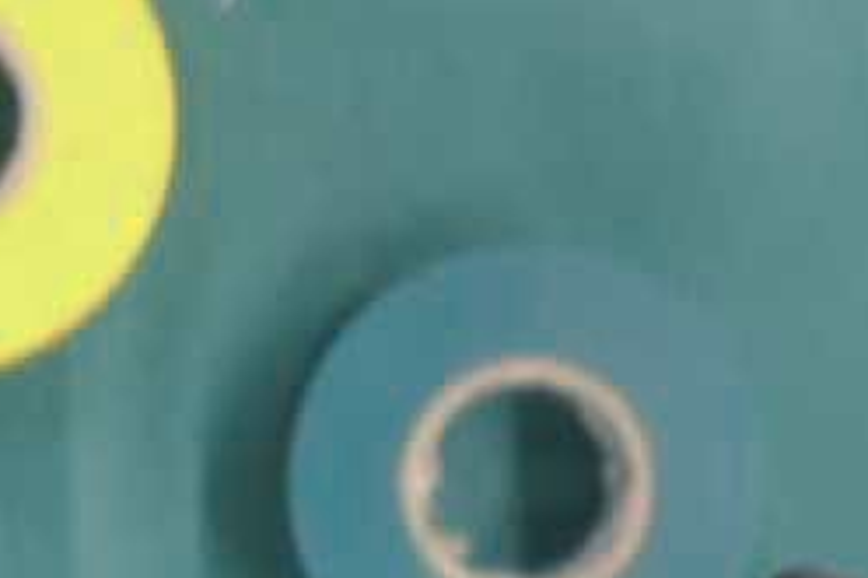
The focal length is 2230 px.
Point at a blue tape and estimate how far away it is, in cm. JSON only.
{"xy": [495, 306], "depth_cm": 33.6}
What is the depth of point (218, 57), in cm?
34.2
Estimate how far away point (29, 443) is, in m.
0.341
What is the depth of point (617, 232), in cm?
35.1
